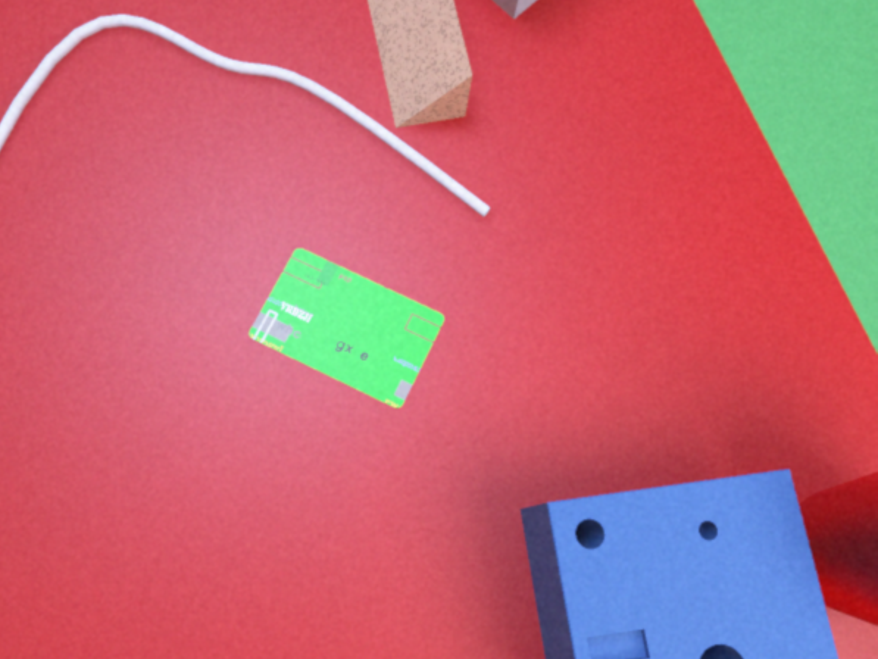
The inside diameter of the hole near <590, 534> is 0.5 inches.
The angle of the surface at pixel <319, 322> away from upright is 90 deg.
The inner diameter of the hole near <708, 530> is 0.3 inches.
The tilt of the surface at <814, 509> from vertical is 7 deg.
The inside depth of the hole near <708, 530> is 0.6 inches.
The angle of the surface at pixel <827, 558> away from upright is 7 deg.
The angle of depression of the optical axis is 74 deg.
